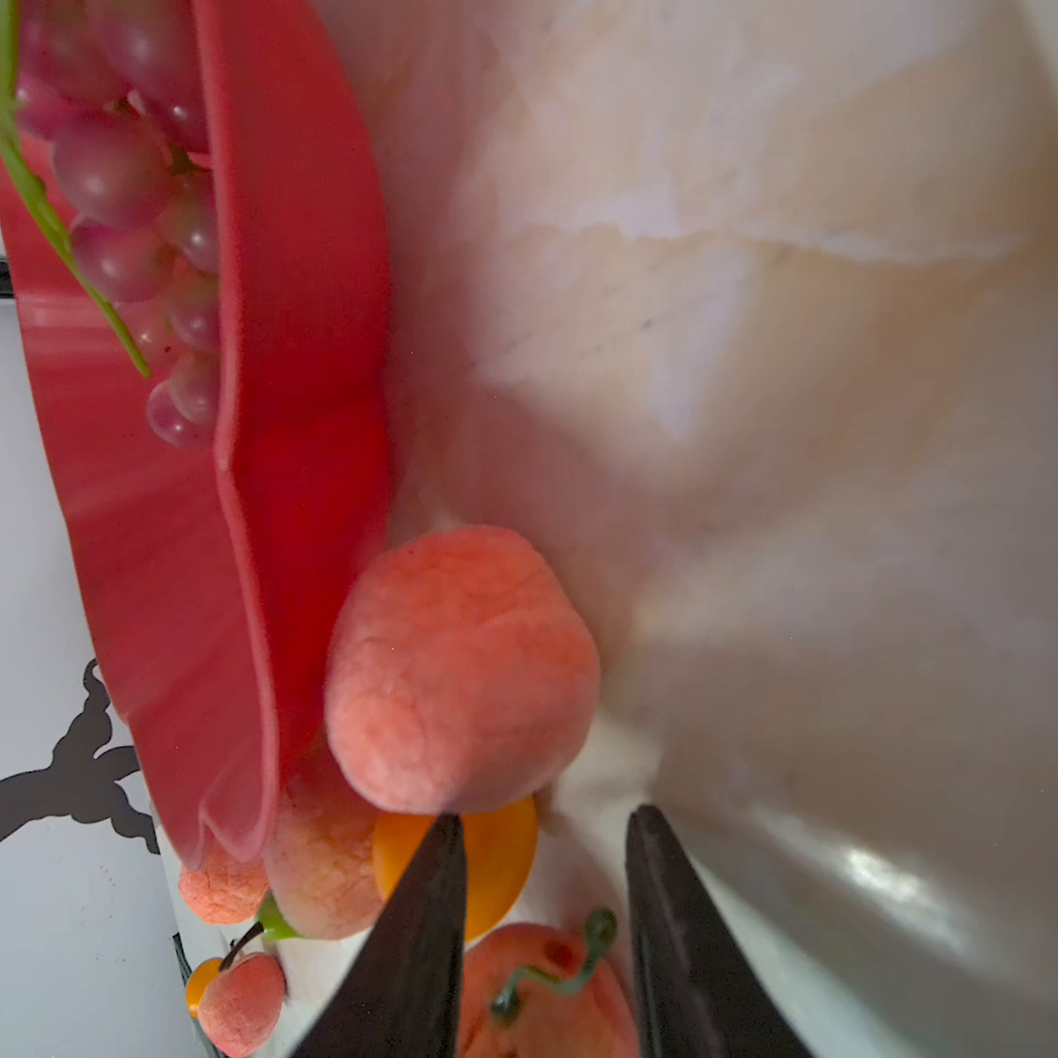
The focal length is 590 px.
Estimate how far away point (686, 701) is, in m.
0.092
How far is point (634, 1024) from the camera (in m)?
0.108
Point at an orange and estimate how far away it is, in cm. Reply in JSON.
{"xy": [500, 835], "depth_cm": 10.9}
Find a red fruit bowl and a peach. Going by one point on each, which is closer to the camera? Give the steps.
Red fruit bowl: at (189, 585), depth ≈ 21.8 cm
Peach: at (465, 651), depth ≈ 8.2 cm
Depths: 8.2 < 21.8
Closer: peach
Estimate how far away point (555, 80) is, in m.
0.086
